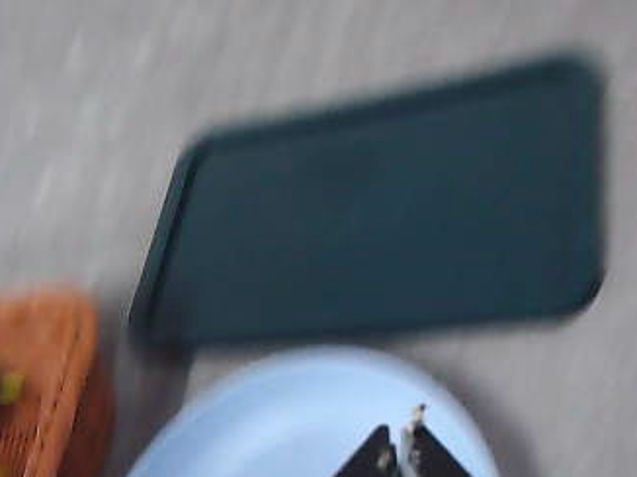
please estimate depth for pixel [63, 206]
(in metres) Answer: ~0.618 metres
Verify: pixel [12, 22] has smaller depth from the camera than pixel [311, 253]. Answer: No
Camera-to-pixel [509, 319] range, in metres? Answer: ~0.388 metres
Calculate the distance from pixel [311, 253] to pixel [450, 81]. (in metres) Answer: ~0.123 metres
Please tell me the depth of pixel [92, 86] as seen from the camera. (in metres) Answer: ~0.685 metres
Checking: how far is pixel [450, 81] from my camera right now, in metres? Answer: ~0.485 metres
Checking: how far is pixel [92, 86] from pixel [63, 206], in metres? Answer: ~0.113 metres
Compute the depth of pixel [325, 382] in camera coordinates. (in metres) Answer: ~0.405 metres
